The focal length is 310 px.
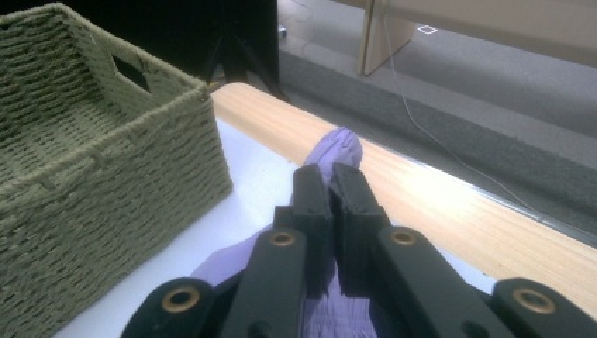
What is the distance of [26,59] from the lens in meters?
0.33

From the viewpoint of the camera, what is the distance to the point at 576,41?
1065 mm

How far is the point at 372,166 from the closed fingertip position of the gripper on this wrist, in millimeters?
245

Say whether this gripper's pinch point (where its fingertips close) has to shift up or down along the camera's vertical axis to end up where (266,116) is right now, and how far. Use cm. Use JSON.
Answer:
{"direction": "up", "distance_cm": 7.8}

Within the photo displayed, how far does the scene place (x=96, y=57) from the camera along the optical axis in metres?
0.33

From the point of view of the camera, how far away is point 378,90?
1568 mm

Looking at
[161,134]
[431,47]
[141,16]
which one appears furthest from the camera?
[431,47]

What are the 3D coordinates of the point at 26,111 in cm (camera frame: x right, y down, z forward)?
(-31.2, -6.6, 34.9)

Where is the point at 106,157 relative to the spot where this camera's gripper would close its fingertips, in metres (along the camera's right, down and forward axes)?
(-0.122, -0.014, 0.067)

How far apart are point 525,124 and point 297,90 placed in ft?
3.53

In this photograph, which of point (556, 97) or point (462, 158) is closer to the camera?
point (462, 158)

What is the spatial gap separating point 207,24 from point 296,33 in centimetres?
91.3

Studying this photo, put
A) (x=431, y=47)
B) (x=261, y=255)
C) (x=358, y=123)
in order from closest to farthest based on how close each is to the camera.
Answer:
(x=261, y=255)
(x=358, y=123)
(x=431, y=47)

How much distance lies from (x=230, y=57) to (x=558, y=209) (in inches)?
56.95

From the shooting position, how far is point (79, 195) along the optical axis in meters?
0.18

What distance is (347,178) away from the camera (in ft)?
0.31

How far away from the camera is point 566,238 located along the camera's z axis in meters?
0.28

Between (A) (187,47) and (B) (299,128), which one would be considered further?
(A) (187,47)

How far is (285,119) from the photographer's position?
40.6cm

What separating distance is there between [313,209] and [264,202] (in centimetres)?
21.5

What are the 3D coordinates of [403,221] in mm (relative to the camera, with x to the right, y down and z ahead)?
(102, 51, 296)

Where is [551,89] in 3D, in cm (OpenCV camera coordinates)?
(129.3, -40.8, 155.1)

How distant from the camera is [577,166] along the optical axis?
1196 millimetres

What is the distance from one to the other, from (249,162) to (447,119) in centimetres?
133.3

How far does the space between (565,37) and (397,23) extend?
765mm

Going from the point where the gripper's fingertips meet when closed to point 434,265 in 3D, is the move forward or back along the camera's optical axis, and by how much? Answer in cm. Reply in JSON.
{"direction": "back", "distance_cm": 5.1}

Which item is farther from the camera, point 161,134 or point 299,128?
point 299,128
